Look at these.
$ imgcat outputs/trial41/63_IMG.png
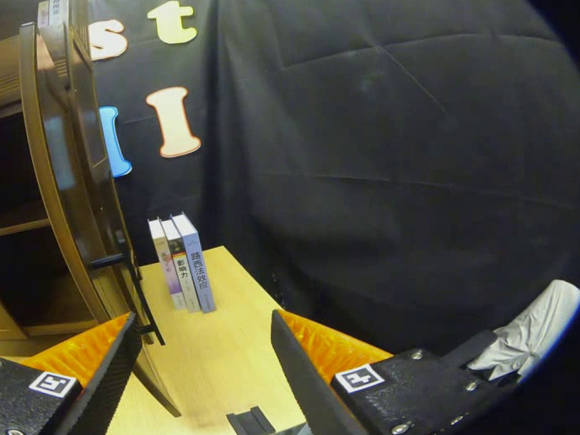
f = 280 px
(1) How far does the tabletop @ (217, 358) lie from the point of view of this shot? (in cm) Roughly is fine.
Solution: 47 cm
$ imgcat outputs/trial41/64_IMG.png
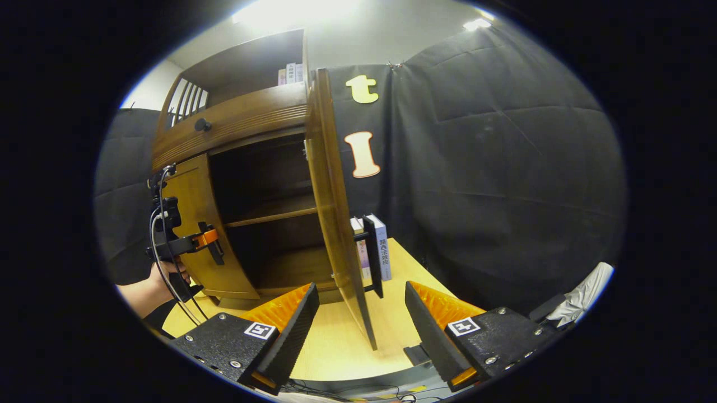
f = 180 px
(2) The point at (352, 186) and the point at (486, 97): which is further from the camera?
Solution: The point at (352, 186)
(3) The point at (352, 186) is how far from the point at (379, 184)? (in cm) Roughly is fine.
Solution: 18 cm
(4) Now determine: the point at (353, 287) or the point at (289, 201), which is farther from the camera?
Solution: The point at (289, 201)
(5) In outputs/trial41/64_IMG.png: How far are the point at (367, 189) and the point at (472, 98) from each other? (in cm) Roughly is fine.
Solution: 81 cm
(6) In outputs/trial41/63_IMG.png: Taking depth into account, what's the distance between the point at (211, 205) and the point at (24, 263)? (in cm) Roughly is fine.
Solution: 77 cm
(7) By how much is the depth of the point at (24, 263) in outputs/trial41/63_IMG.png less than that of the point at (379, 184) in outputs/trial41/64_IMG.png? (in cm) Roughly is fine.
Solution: 56 cm
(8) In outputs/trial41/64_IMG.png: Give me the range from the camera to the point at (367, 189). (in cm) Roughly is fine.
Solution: 107 cm
